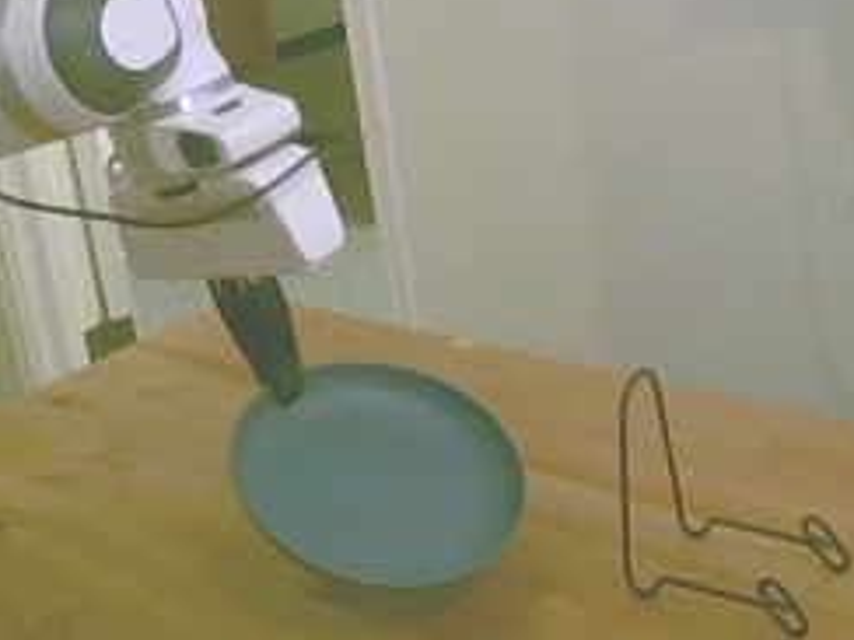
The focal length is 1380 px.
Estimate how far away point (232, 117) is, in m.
0.843
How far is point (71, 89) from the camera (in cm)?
75.5
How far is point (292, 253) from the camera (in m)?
0.840
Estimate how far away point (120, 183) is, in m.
0.939
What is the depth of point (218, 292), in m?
0.925
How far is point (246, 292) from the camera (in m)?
0.903
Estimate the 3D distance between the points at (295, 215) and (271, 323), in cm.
11.3
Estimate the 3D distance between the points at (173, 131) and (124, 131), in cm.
3.8
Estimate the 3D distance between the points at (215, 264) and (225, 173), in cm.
8.9
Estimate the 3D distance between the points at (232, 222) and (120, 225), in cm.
12.8
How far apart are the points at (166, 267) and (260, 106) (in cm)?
15.9
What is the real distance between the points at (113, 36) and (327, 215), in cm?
17.2
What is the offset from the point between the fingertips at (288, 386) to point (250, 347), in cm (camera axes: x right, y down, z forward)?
-2.5, -2.8, -1.0
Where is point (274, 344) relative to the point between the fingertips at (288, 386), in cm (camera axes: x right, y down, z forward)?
-0.7, -3.2, -2.2
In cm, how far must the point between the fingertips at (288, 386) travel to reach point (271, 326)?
5.2
